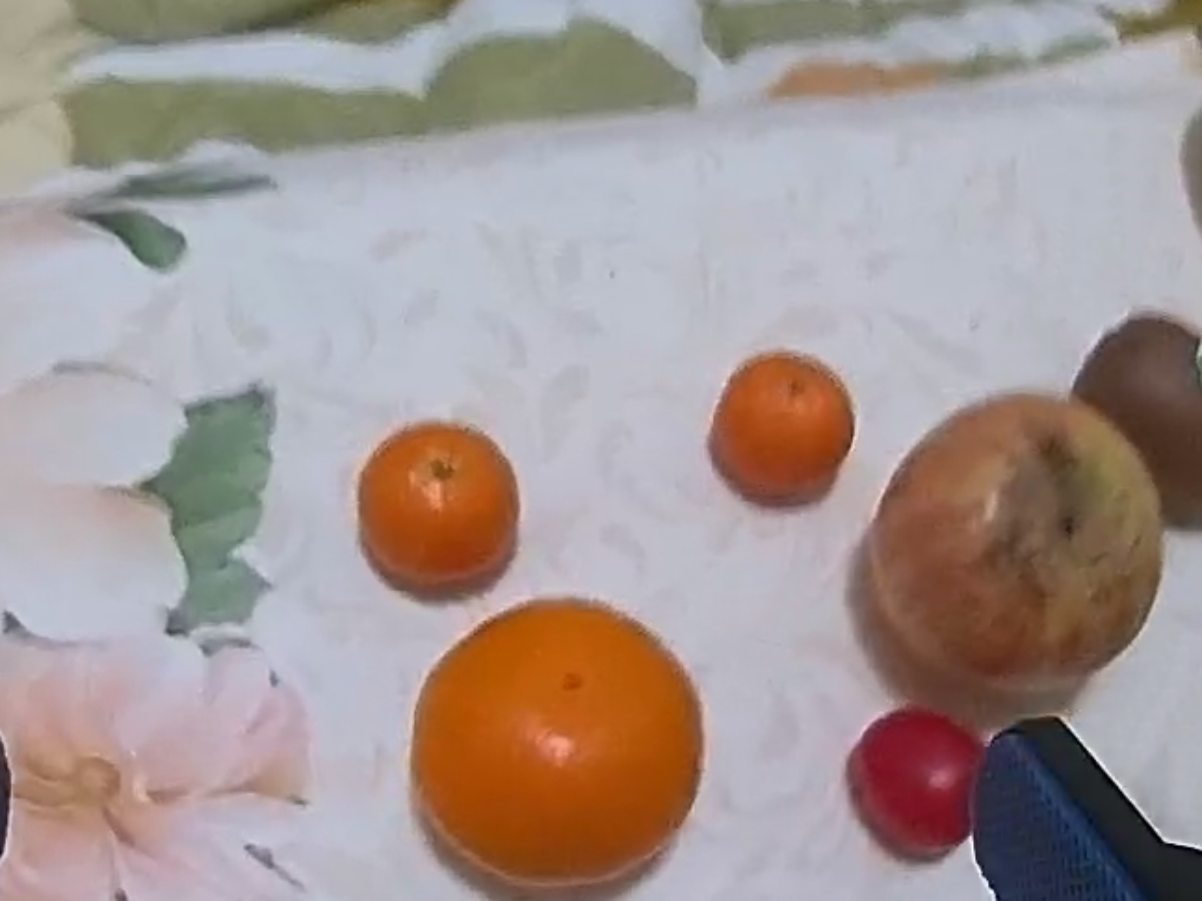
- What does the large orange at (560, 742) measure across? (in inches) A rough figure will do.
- About 2 in, judging by the image.
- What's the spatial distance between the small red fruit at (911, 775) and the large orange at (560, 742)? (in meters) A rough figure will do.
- 0.09 m
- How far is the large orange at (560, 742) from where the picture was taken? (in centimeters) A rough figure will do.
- It's 20 cm away.
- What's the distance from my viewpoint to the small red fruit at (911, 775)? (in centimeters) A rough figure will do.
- 23 cm.
